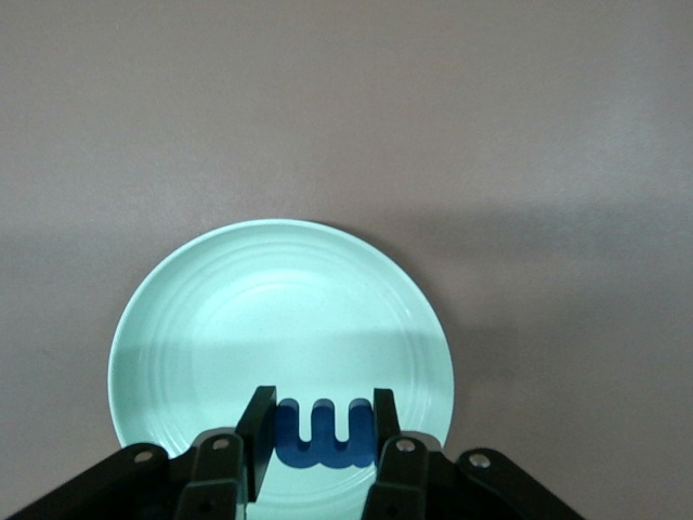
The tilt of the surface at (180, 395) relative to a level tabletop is 14 degrees.
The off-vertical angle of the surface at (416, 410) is 52 degrees.
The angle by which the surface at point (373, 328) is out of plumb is 83 degrees.
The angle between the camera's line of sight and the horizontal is 85 degrees.
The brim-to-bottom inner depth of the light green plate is 22 millimetres.
